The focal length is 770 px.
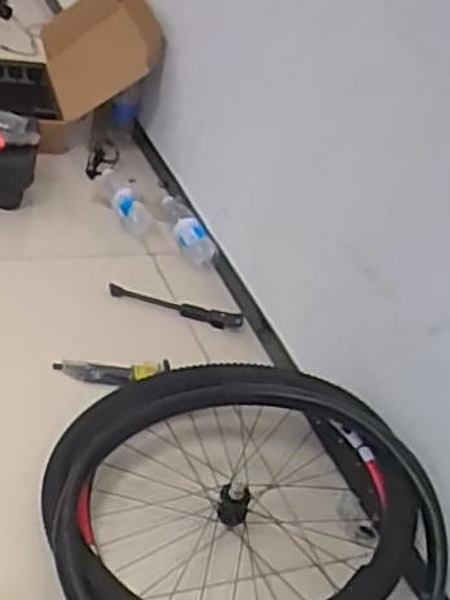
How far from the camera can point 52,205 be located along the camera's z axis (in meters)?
1.750

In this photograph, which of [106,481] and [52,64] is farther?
[52,64]

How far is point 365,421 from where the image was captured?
111.1 cm

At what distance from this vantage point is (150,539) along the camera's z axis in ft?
3.472

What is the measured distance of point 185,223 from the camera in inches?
64.84

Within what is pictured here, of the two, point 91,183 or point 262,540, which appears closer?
point 262,540

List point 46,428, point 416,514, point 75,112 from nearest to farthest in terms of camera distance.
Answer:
point 416,514 → point 46,428 → point 75,112

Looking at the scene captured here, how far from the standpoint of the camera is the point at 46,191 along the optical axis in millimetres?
1797

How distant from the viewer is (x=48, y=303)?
144.4 cm

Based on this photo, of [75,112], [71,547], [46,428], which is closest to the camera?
[71,547]

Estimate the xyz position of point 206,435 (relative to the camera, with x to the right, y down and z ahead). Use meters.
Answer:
(-0.030, 0.222, 1.257)

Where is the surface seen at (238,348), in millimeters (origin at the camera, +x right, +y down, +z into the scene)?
(21, 86, 1347)

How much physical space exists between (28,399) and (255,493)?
0.420 m

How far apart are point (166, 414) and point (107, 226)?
0.671 metres

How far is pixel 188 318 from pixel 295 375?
0.972 ft

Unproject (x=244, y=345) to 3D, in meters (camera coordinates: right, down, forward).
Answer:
(0.033, 0.080, 1.367)

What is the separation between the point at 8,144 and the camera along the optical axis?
1.608 meters

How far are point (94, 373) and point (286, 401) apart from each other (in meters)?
0.355

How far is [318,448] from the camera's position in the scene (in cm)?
121.3

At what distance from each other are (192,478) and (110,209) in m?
0.786

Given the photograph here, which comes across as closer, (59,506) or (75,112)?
(59,506)

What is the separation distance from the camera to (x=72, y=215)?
1.730 m

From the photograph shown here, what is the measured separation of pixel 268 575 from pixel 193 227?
796 millimetres
